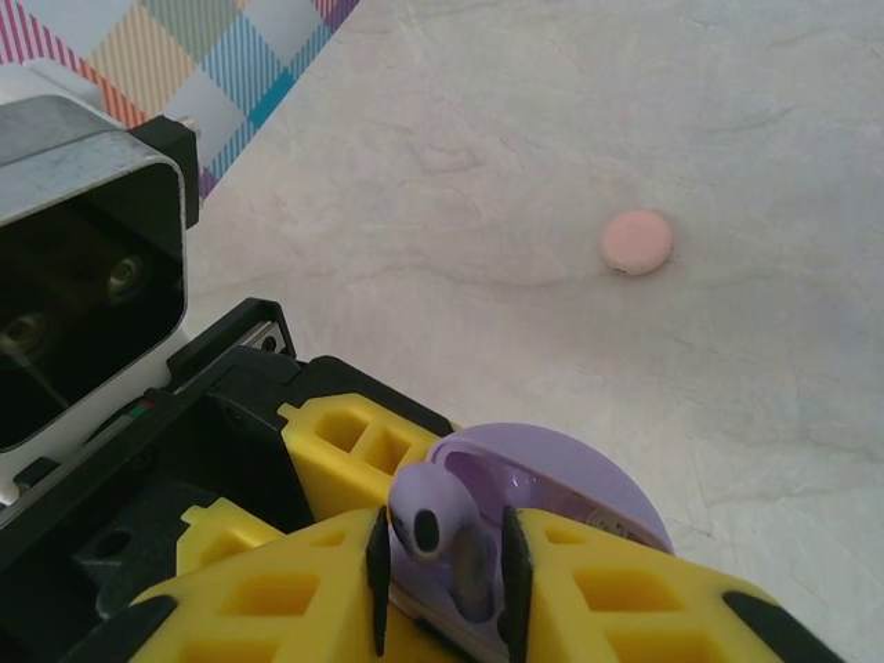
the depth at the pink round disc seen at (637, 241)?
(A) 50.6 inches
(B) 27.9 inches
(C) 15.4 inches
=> C
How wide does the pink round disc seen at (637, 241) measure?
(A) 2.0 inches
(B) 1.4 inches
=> A
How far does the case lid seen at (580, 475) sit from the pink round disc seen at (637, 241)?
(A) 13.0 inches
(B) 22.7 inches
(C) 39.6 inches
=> A
